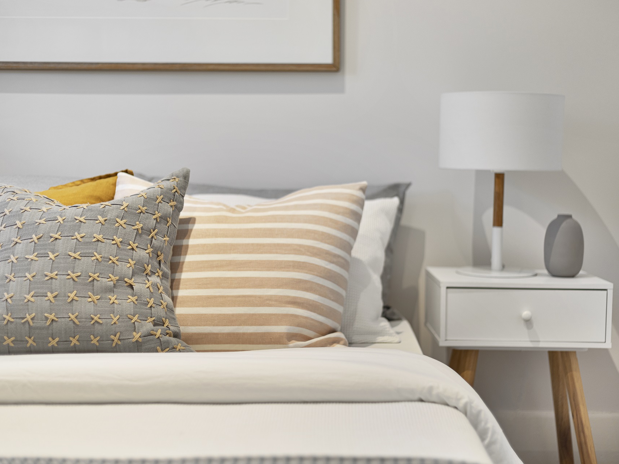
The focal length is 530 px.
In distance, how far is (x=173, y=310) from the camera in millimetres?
1196

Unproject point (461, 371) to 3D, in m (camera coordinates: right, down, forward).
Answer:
(0.49, 0.45, 1.69)

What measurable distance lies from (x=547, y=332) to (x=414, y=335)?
40 cm

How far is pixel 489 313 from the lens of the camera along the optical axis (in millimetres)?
1607

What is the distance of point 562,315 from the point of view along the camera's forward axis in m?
1.60

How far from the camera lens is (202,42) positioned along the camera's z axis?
191cm

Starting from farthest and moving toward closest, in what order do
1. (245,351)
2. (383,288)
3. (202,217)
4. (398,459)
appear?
(383,288), (202,217), (245,351), (398,459)

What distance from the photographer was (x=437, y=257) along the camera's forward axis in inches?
77.3

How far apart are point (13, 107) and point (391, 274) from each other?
1526mm

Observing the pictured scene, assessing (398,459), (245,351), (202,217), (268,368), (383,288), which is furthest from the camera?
(383,288)

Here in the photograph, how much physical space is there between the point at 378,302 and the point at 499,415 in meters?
0.81

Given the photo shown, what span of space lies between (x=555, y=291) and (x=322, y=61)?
3.60 ft

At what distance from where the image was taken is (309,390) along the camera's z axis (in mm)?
810

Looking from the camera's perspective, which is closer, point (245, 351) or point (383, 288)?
point (245, 351)

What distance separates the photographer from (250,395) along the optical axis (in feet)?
2.65

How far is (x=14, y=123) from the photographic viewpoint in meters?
2.01

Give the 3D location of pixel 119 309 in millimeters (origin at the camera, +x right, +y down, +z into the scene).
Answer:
(-386, 158, 1093)

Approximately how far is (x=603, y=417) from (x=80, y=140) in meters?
2.20

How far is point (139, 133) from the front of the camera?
1.98m

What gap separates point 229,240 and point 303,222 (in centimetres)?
19

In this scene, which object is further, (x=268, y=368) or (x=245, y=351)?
(x=245, y=351)

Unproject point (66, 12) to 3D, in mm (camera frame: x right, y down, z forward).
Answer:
(-868, -785, 1924)

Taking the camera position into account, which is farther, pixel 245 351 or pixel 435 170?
pixel 435 170
